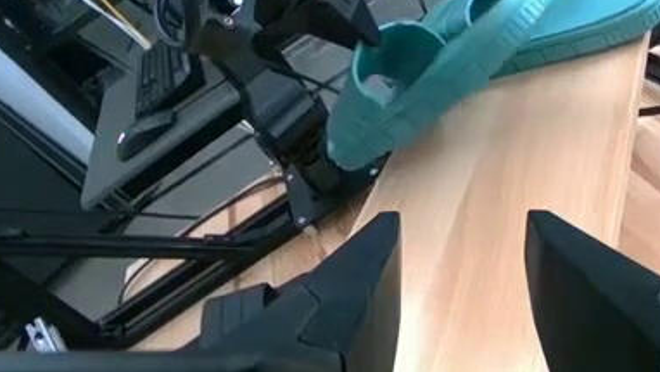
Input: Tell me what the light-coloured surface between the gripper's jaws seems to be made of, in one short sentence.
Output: It seems to be made of wood.
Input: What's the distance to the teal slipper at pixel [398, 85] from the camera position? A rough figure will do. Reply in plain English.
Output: It's roughly 452 millimeters from the lens.
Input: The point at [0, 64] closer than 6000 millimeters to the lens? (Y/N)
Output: Y
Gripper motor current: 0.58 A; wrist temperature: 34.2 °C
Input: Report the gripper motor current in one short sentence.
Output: The gripper motor current is 0.58 A.
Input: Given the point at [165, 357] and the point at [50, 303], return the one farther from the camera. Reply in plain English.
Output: Probably the point at [50, 303].
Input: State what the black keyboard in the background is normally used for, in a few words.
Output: Typing on a computer.
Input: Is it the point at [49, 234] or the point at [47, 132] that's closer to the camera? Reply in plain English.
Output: It's the point at [49, 234].
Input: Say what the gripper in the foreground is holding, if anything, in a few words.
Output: Nothing; its jaws are open.
